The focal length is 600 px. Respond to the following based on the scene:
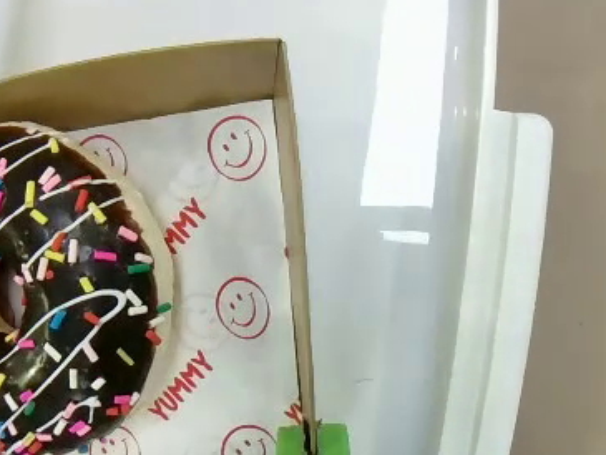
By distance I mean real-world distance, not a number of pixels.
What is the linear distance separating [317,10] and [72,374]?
11.8 centimetres

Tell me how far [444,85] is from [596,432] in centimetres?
11.6

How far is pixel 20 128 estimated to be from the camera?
14.7 cm

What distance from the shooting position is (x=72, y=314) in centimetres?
13.8

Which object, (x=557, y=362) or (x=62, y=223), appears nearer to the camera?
(x=62, y=223)

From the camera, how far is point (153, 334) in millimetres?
147

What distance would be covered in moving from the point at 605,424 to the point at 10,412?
17.6cm

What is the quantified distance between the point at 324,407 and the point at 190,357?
0.041 m

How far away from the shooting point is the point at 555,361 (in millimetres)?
167

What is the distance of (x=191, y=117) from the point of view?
164 millimetres

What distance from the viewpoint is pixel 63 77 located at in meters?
0.145

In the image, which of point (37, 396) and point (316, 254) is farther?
point (316, 254)

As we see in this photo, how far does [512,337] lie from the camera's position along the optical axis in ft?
0.478

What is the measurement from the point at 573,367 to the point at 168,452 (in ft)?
0.411

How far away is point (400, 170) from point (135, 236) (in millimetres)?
72

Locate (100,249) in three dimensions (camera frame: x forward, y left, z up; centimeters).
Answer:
(13.8, 4.8, -0.5)

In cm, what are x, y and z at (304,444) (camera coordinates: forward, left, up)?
(13.8, 0.0, -5.2)

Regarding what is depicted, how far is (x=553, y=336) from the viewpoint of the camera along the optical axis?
0.549ft

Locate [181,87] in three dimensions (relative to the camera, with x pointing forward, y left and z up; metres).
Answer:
(0.155, 0.032, 0.038)

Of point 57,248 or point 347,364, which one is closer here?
point 57,248

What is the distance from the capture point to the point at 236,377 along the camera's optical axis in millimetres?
165
